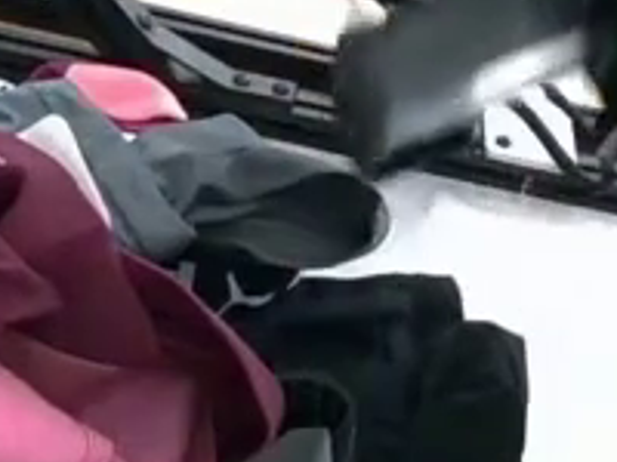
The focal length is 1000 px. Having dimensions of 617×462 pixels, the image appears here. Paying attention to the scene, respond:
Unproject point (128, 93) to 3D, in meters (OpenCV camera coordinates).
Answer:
(-0.084, -0.064, 0.499)

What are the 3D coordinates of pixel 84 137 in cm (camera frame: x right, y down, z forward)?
(-8.3, -3.5, 39.5)

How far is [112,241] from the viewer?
0.949ft

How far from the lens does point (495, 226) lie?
508 mm

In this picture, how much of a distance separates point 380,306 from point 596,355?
126mm

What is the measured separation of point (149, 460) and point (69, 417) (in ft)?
0.084

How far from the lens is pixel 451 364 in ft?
1.218

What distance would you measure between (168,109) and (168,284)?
21.5 cm

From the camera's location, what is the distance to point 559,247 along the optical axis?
0.504m

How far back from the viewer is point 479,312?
45.9 centimetres

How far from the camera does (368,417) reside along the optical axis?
34.3 cm

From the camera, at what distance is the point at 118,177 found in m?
0.388

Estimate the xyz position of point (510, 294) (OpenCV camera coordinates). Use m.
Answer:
(0.097, 0.030, 0.471)

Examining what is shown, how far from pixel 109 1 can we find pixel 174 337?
24.6cm

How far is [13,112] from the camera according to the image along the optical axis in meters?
0.391

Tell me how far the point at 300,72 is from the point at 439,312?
0.202 meters

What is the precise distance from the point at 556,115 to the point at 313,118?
5.29 inches

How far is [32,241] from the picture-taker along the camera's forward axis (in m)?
0.279
